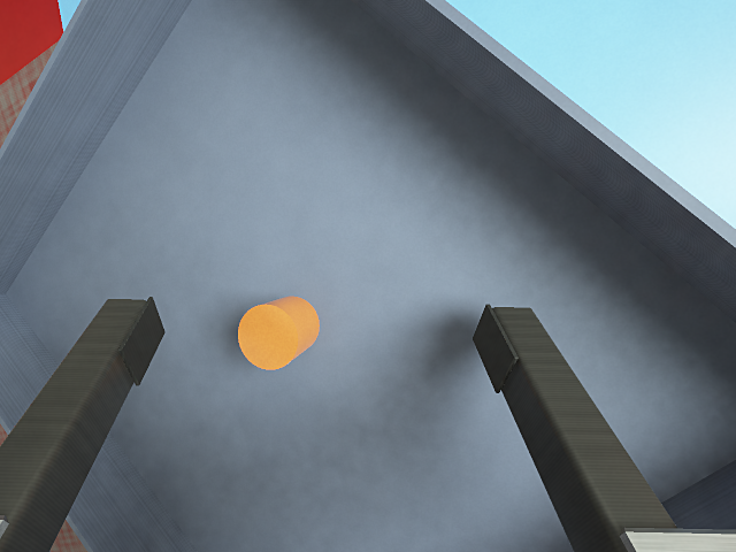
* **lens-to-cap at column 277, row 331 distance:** 125 mm
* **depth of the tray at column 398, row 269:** 141 mm
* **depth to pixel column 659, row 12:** 125 mm
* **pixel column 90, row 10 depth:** 120 mm
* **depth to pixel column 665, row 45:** 126 mm
